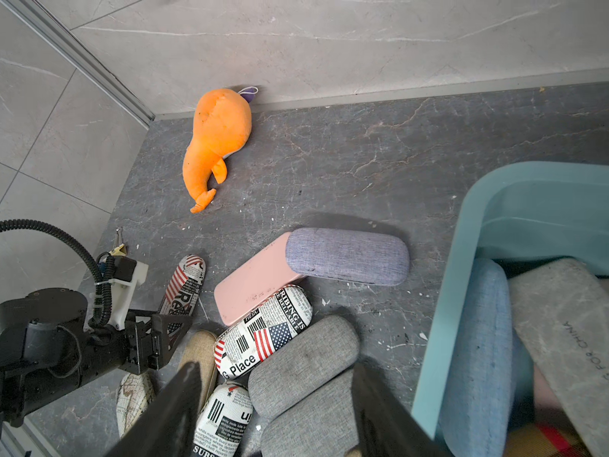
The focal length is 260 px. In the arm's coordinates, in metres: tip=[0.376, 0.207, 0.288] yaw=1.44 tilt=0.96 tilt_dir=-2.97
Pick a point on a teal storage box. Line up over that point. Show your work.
Teal storage box: at (539, 210)
Going straight down, the gripper lands at: (362, 362)
Error right in the picture ≈ 0.154 m
Error up in the picture ≈ 0.098 m
Picture right, in the arm's axes = (cos(yaw), sin(yaw)) = (cos(1.44), sin(1.44)) = (0.130, 0.991)
Picture up, in the arm's axes = (-sin(yaw), cos(yaw)) = (-0.991, 0.130)
Move = error right × picture right + error up × picture up = 0.154 × (0.130, 0.991) + 0.098 × (-0.991, 0.130) = (-0.077, 0.165) m
Goal = tip + move = (0.376, 0.207) + (-0.077, 0.165) = (0.299, 0.372) m
Length of the move = √((-0.077)² + 0.165²) = 0.182 m
Lined up already (within 0.02 m)? 0.182 ≥ 0.02, so no
